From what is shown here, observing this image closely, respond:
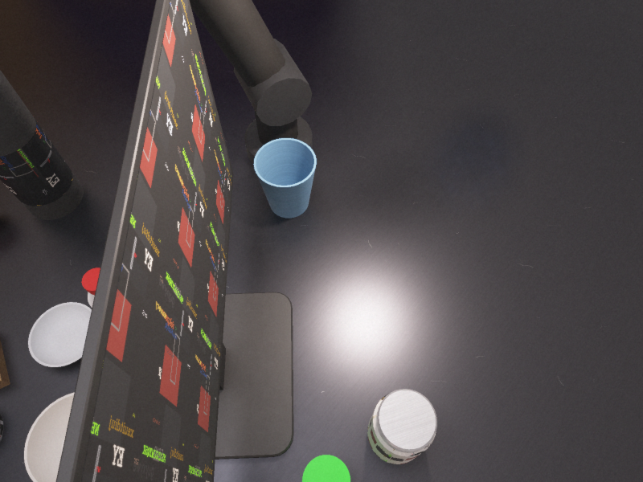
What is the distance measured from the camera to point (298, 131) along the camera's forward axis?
0.834 m

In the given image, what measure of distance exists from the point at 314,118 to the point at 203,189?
1.398 ft

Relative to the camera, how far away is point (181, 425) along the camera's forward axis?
0.406m

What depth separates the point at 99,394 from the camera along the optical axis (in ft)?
0.839

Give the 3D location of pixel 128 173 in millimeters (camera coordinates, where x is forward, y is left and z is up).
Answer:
(314, 123, 43)

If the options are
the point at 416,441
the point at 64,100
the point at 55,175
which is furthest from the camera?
the point at 64,100

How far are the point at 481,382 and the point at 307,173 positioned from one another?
1.286 ft

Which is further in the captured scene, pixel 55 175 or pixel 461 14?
pixel 461 14

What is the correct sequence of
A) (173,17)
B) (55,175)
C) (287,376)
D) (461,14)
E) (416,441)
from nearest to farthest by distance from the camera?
(173,17) → (416,441) → (287,376) → (55,175) → (461,14)

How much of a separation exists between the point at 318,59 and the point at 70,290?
61.4 cm

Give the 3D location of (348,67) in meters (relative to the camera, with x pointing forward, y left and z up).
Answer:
(0.963, -0.052, 0.339)

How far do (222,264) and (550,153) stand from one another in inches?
23.58

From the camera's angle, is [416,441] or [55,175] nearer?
[416,441]

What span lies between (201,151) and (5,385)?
1.414 ft

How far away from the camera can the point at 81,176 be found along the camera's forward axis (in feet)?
2.727

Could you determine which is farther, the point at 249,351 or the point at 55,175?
the point at 55,175

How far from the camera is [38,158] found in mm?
692

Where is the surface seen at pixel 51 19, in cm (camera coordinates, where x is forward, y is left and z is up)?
(103.7, 56.7, 46.4)

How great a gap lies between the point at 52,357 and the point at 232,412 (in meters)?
0.261

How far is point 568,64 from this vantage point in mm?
965

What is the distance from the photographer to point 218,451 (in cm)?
60.7

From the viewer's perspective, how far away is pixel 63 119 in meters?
0.896

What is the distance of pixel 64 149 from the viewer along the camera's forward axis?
0.861m
